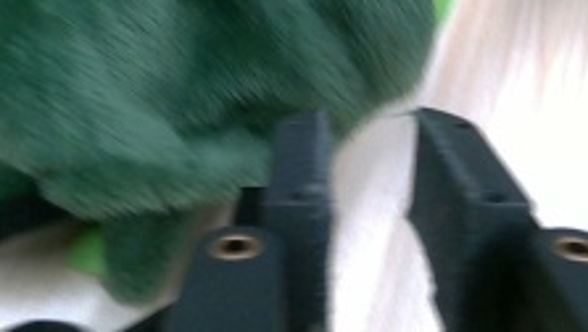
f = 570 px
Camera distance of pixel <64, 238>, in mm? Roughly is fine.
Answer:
roughly 163 millimeters
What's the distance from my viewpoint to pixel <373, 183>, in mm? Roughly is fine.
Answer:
roughly 181 millimeters
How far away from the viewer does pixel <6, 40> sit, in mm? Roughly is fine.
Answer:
roughly 123 millimeters
